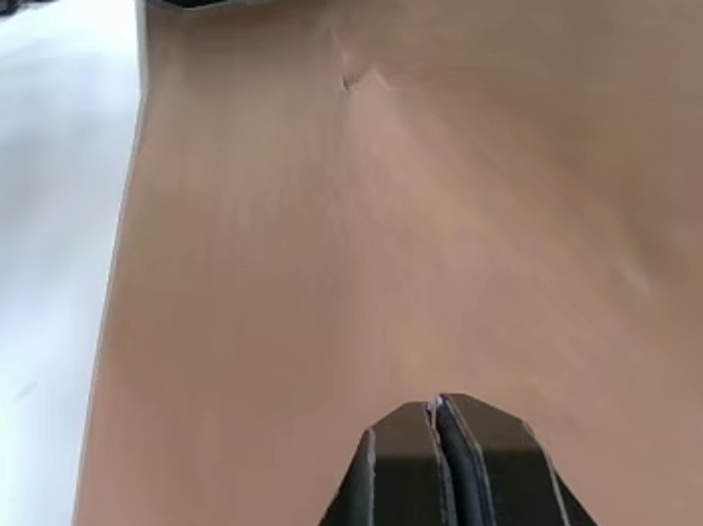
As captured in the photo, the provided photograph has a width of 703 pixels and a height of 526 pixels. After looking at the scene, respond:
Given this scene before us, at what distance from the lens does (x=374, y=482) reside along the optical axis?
0.228ft

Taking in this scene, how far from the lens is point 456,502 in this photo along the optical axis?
2.69 inches

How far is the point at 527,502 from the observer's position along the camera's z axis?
2.64 inches

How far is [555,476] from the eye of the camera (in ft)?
0.237

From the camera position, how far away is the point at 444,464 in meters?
0.073

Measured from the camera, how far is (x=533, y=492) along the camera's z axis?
69 millimetres

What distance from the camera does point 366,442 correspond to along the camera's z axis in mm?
77

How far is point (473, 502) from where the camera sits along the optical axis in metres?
0.067

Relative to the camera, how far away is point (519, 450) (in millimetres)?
74
